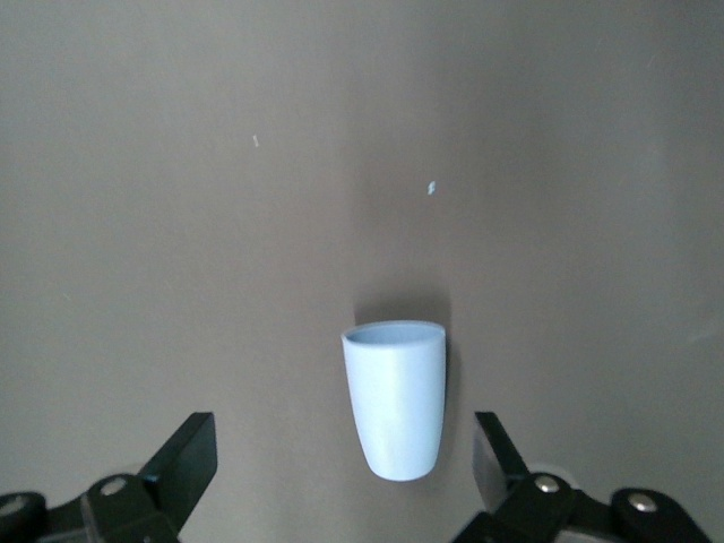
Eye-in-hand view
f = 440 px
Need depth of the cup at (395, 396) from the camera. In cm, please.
31.6 cm
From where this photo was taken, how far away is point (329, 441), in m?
0.373 m
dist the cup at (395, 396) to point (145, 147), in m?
0.295 m
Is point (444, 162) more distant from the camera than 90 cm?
no
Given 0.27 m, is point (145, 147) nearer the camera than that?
no
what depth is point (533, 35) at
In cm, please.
38.1 cm
